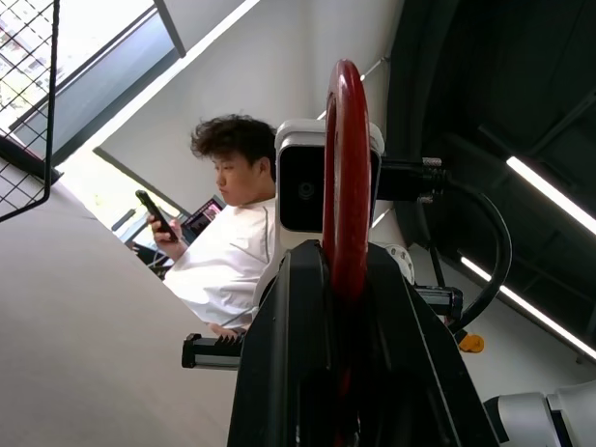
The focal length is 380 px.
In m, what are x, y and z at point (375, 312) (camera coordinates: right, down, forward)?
(0.013, 0.015, 0.064)

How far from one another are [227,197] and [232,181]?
0.053 metres

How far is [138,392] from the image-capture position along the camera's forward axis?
293 mm

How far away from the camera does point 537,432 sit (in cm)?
28.5

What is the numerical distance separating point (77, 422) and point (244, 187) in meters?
0.832

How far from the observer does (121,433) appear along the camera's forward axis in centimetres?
24.2

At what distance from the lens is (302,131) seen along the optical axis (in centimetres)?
17.3

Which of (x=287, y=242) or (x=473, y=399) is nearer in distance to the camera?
(x=473, y=399)

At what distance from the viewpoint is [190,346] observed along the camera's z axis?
0.546 feet

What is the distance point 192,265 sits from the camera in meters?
1.004

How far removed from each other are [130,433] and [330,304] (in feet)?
0.821

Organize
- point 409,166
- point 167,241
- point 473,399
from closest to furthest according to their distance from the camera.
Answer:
point 473,399, point 409,166, point 167,241

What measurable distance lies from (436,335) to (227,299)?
3.013ft

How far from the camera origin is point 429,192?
0.549ft

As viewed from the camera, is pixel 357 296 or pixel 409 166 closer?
pixel 357 296

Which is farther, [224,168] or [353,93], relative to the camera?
[224,168]

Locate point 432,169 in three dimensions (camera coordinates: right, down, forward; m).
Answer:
(0.059, -0.024, 0.167)

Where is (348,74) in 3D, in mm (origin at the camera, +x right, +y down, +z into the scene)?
(9, -28, 72)

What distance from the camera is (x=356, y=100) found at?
0.068 meters

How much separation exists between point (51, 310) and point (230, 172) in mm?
749

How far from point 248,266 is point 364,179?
918mm

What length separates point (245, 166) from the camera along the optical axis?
1012 millimetres

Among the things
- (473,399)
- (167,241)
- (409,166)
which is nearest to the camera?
(473,399)
